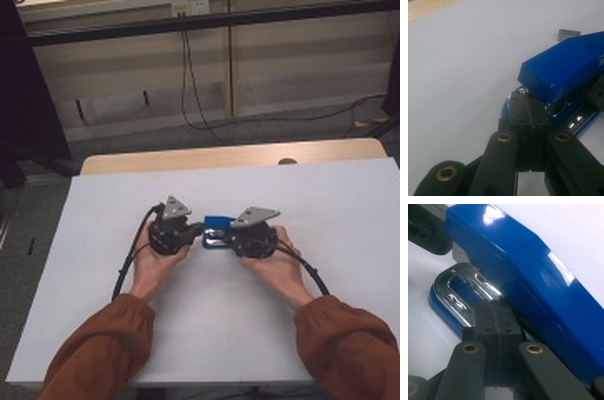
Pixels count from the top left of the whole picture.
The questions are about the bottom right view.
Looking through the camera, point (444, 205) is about 11.1 cm away.
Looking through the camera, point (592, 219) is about 22.8 cm away.
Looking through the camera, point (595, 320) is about 8.6 cm away.
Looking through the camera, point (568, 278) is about 8.9 cm away.
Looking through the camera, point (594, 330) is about 8.4 cm away.
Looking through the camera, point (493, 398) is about 10.1 cm away.
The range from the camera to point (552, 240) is 19.5 cm.
